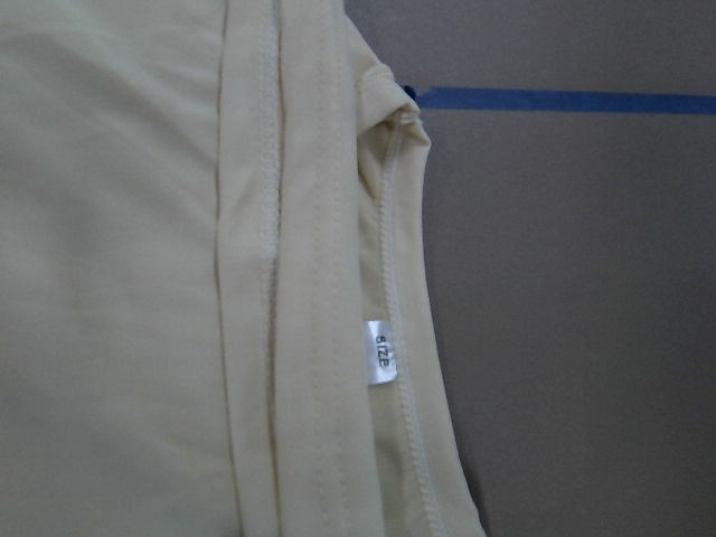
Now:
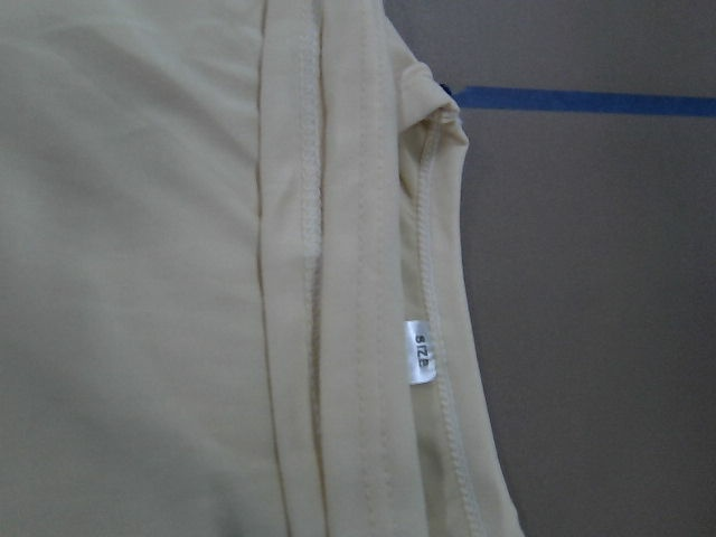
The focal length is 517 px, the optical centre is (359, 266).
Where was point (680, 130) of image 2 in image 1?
[653, 126]
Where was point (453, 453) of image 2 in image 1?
[413, 453]
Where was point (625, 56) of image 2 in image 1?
[596, 54]
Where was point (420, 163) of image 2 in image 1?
[383, 164]
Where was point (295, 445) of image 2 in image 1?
[250, 445]
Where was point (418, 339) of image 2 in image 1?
[379, 339]
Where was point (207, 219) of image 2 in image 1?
[163, 222]
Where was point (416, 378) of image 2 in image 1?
[377, 378]
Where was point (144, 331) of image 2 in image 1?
[98, 333]
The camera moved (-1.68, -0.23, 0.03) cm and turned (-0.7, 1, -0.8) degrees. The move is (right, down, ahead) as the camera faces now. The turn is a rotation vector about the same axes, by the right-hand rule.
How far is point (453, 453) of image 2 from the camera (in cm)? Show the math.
Same point in image 1: (413, 453)
Lens distortion: small
Without the rotation = (413, 453) rotated by (0.7, -1, 0.8) degrees = (401, 446)
Disparity in x = 401 - 453 = -52 px
Pixels from centre = 401 - 359 = 42 px
Depth = (focal length * move right - pixels from centre * move ahead) / disparity = (517 * (-1.68) - 42 * 0.03) / (-52) = (-868.56 - 1.26) / (-52) = -869.82 / (-52) = 16.7 cm
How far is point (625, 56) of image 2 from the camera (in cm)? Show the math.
Same point in image 1: (596, 54)
Lens distortion: small
Without the rotation = (596, 54) rotated by (0.7, -1, 0.8) degrees = (589, 52)
Disparity in x = 589 - 625 = -36 px
Pixels from centre = 589 - 359 = 230 px
Depth = (focal length * move right - pixels from centre * move ahead) / disparity = (517 * (-1.68) - 230 * 0.03) / (-36) = (-868.56 - 6.9) / (-36) = -875.46 / (-36) = 24.3 cm
